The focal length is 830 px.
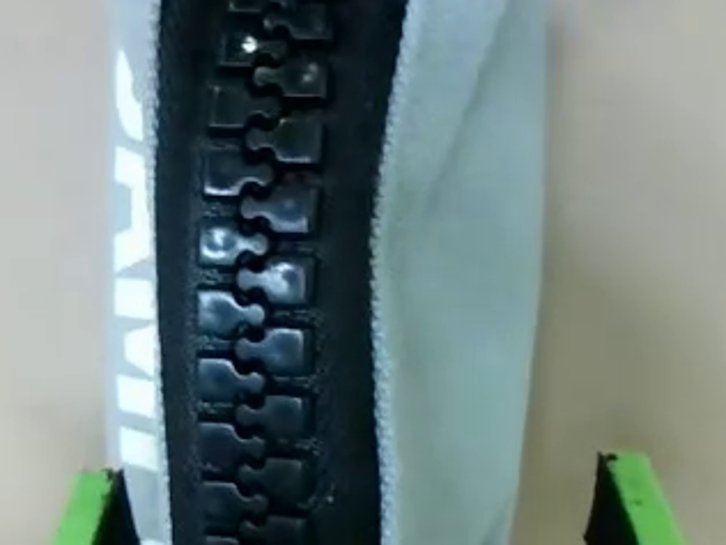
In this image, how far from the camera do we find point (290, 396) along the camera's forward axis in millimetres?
99

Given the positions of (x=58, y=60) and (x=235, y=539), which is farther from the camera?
(x=58, y=60)

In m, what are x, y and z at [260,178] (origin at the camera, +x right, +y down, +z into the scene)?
(-0.012, -0.011, 0.096)

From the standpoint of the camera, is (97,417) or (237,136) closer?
(237,136)

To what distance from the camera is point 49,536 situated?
193mm

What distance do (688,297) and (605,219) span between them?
2.8 cm

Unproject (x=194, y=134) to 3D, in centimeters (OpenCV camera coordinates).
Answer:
(-2.0, -1.6, 9.7)

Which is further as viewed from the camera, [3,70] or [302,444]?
[3,70]

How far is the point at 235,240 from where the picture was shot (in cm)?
9.7

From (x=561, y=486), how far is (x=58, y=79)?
153 millimetres

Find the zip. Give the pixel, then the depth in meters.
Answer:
(292, 300), 0.097 meters

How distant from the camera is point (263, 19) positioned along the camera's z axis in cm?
9.8

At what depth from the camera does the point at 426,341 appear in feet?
0.368

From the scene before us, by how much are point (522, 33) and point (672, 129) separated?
3.28 inches

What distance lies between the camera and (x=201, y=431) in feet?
0.326

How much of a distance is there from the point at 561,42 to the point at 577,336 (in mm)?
67

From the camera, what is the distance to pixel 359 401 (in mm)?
100

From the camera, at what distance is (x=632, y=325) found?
0.189m

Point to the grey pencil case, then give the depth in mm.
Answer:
[292,164], 96 mm
